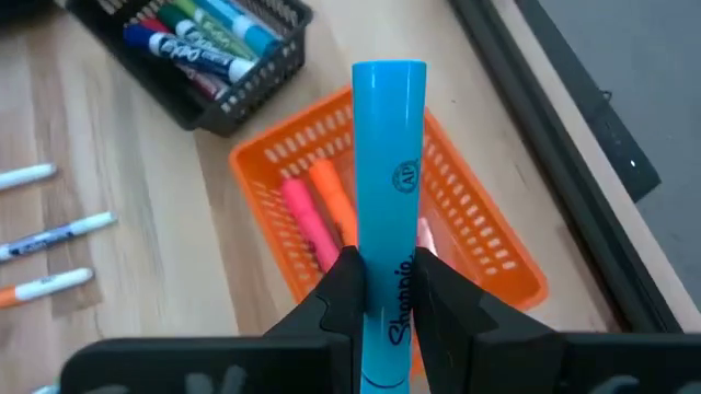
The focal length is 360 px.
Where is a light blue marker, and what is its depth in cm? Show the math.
Location: (388, 164)
Edge pixels: (358, 227), (416, 227)
Size in the image = 416 - 358 = 58 px
True size ~ 1.5 cm
Distance = focal length * true size / size in the image = 360 * 1.5 / 58 = 9.3 cm
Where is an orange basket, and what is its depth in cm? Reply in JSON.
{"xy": [481, 236], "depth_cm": 20.1}
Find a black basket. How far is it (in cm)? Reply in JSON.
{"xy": [219, 44], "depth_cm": 26.9}
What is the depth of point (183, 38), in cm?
27.9
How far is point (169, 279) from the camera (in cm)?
24.9
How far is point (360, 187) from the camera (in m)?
0.093
